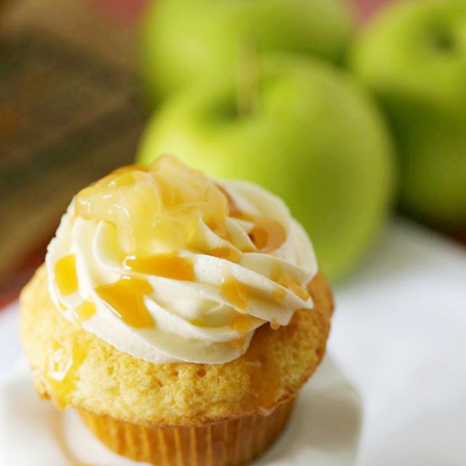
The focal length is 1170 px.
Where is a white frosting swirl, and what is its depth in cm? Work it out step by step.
Position in the image: (196, 298)
Endpoints: (51, 296), (315, 273)
Apparent size = √((315 − 51)² + (296 − 273)²) = 265 px
Real size ≈ 5.9 cm
Distance = focal length × real size ÷ apparent size = 1170 × 5.9 ÷ 265 = 26.0 cm
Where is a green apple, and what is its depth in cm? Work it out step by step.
Position in the image: (291, 148)
Endpoints: (181, 92), (390, 199)
Apparent size = √((390 − 181)² + (199 − 92)²) = 235 px
Real size ≈ 7.4 cm
Distance = focal length × real size ÷ apparent size = 1170 × 7.4 ÷ 235 = 36.8 cm
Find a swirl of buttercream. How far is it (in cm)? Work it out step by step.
Position in the image: (178, 267)
Endpoints: (46, 262), (315, 269)
Apparent size = √((315 − 46)² + (269 − 262)²) = 269 px
Real size ≈ 6.0 cm
Distance = focal length × real size ÷ apparent size = 1170 × 6.0 ÷ 269 = 26.1 cm
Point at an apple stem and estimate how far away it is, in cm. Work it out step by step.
Position in the image: (247, 79)
Endpoints: (246, 115), (250, 41)
Apparent size = √((250 − 246)² + (115 − 41)²) = 74 px
Real size ≈ 2.3 cm
Distance = focal length × real size ÷ apparent size = 1170 × 2.3 ÷ 74 = 36.4 cm
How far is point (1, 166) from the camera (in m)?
0.43
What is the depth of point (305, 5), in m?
0.43
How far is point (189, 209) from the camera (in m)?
0.26
